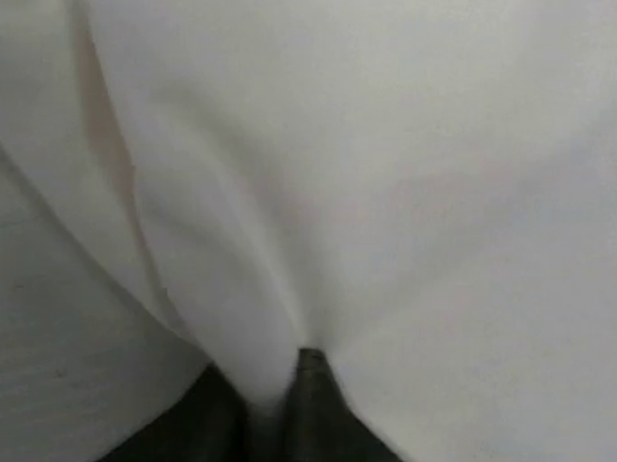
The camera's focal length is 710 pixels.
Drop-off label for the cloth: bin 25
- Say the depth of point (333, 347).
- 148 millimeters
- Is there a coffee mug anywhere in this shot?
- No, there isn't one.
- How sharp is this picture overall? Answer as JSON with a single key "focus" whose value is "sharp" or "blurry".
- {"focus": "blurry"}
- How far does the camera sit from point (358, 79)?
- 138 millimeters
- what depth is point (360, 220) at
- 143 millimeters
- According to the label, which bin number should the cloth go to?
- Bin 25
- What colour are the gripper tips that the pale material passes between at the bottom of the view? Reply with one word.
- Black
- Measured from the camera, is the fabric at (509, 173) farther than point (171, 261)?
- Yes
